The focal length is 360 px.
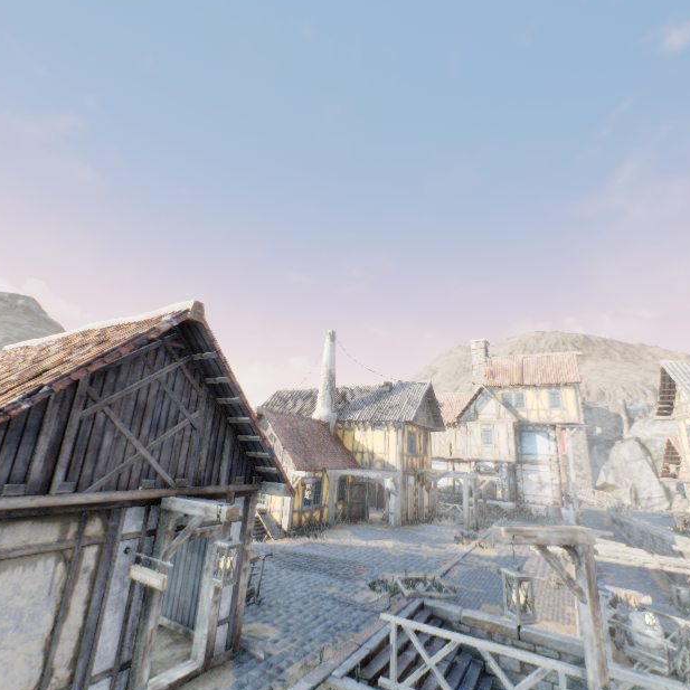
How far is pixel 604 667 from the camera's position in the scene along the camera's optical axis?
466 centimetres

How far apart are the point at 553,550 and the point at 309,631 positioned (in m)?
13.0

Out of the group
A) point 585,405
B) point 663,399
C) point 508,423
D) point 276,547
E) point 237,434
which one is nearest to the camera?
point 237,434

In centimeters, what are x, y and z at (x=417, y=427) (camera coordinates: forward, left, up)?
(2412, -492, -568)

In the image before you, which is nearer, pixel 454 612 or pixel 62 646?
pixel 62 646

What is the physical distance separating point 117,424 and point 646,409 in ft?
240

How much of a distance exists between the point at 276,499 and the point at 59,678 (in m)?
13.1

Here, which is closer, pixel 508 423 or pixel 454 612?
pixel 454 612

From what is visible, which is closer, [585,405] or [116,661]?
[116,661]

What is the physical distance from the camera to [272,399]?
2976cm

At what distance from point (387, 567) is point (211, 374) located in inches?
414

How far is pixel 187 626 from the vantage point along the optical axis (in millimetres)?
7483

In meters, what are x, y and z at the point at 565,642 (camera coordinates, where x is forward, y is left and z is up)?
(8.23, -5.12, -6.94)

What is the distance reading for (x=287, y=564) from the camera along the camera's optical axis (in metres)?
12.5

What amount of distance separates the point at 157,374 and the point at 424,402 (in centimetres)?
2148

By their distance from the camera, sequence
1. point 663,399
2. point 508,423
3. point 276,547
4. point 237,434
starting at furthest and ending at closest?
1. point 508,423
2. point 663,399
3. point 276,547
4. point 237,434

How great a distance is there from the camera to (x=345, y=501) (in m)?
21.1

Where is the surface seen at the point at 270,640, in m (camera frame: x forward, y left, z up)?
(7.45, 1.57, -6.21)

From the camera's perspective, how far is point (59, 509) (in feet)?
15.5

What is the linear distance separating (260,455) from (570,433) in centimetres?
2754

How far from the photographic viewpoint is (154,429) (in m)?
5.72

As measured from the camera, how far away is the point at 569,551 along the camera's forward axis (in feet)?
16.5

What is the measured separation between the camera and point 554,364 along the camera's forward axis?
29.5 metres
